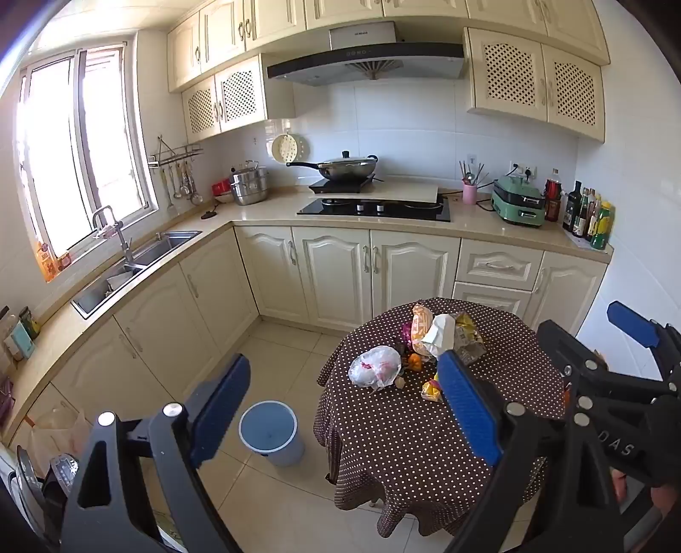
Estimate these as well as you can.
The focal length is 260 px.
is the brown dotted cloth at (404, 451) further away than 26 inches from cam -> No.
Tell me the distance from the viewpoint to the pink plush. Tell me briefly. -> I don't see a pink plush.
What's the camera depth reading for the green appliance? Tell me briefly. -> About 37 inches from the camera.
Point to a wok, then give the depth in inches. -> (347, 167), 49 inches
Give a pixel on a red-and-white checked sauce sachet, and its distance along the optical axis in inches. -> I'd need a view that shows the red-and-white checked sauce sachet, and this one doesn't.
